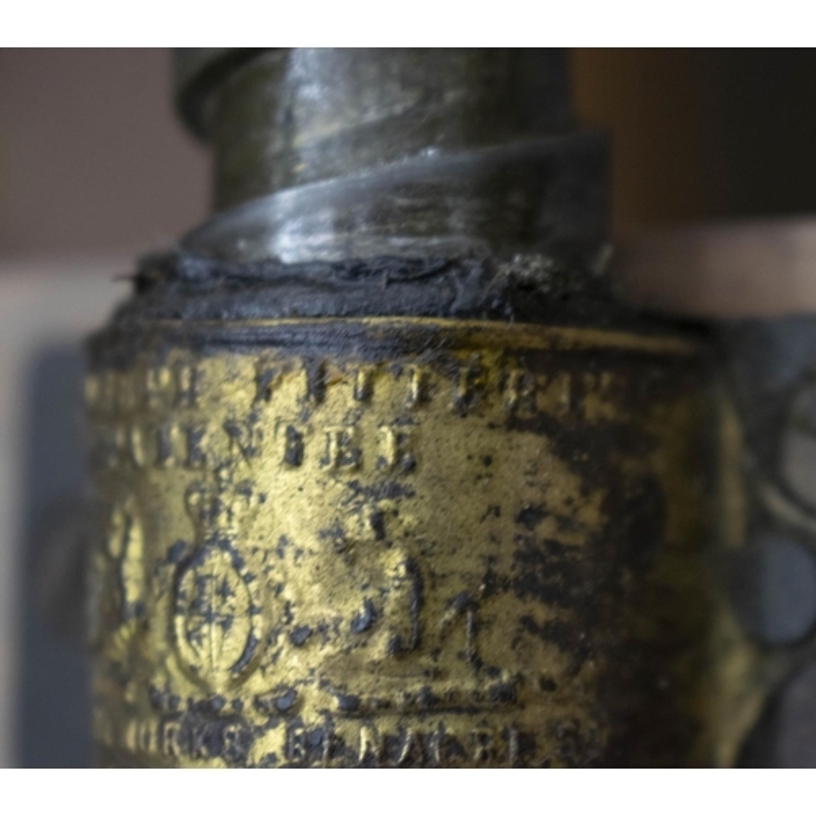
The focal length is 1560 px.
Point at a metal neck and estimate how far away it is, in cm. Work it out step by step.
Position in the image: (392, 154)
Edges: (186, 118), (601, 164)
Size in pixels = sqrt((601 - 186)**2 + (164 - 118)**2) = 418 px
Physical size ~ 3.7 cm
Depth = focal length * physical size / size in pixels = 1560 * 3.7 / 418 = 13.8 cm
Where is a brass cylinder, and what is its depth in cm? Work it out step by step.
Position in the image: (402, 446)
Edges: (328, 49), (461, 764)
Size in pixels = sqrt((461 - 328)**2 + (764 - 49)**2) = 727 px
Physical size ~ 6.1 cm
Depth = focal length * physical size / size in pixels = 1560 * 6.1 / 727 = 13.1 cm
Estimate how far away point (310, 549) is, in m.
0.13
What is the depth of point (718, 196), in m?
0.20
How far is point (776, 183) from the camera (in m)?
0.19
